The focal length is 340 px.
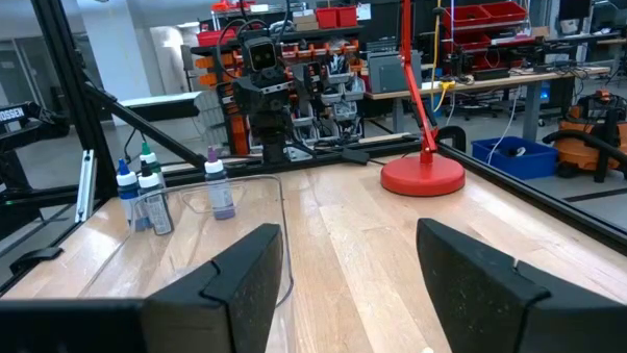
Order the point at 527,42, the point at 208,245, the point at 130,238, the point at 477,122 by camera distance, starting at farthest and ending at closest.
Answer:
the point at 477,122 → the point at 527,42 → the point at 130,238 → the point at 208,245

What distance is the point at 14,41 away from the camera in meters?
3.824

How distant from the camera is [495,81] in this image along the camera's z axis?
7.736 feet

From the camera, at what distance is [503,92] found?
4494 millimetres

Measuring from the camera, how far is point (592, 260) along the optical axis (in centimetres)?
35.0

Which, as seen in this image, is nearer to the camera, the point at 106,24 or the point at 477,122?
the point at 477,122

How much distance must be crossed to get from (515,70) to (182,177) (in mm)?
2845

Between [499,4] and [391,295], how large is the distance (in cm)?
531.4

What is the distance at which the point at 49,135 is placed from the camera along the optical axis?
0.816m

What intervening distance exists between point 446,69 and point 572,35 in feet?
6.333

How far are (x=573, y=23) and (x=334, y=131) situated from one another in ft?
10.564

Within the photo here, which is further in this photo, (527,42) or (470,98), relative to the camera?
(470,98)

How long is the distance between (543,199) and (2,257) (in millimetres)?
3065

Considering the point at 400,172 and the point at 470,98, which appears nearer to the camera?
the point at 400,172

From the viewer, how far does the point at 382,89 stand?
7.504 ft

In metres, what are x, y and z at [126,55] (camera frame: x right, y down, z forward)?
(-2.469, -1.596, 4.416)

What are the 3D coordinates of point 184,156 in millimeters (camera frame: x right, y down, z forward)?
(-280, -43, 732)

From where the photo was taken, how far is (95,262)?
47.2cm

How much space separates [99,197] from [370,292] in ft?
2.090

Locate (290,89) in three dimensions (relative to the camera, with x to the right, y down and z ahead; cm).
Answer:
(-4.2, -15.5, 59.5)

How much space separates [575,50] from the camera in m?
3.459

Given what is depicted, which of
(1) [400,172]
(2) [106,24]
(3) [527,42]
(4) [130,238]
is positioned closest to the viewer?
(4) [130,238]

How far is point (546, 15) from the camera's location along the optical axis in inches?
180.26
